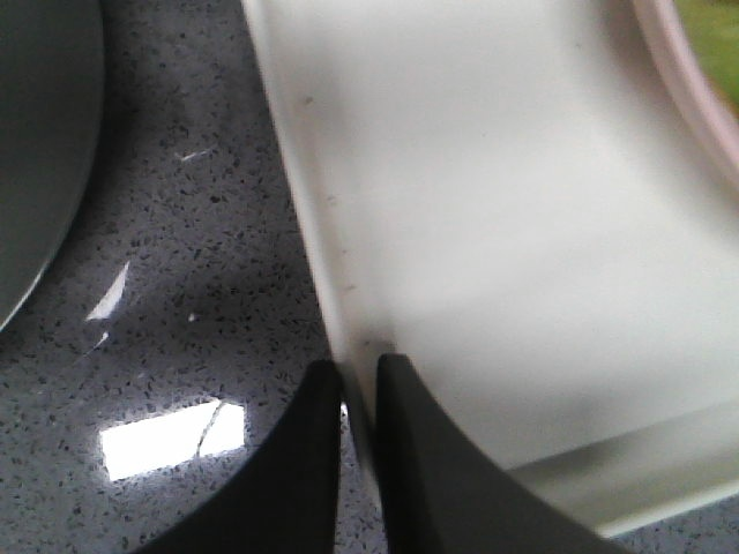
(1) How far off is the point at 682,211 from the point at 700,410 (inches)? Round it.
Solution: 2
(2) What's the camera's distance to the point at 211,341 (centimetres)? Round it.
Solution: 20
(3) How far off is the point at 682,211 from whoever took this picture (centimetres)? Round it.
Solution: 14
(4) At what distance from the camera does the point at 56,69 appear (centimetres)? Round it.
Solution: 17
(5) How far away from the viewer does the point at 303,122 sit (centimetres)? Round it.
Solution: 14
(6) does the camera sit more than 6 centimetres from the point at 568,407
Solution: Yes.
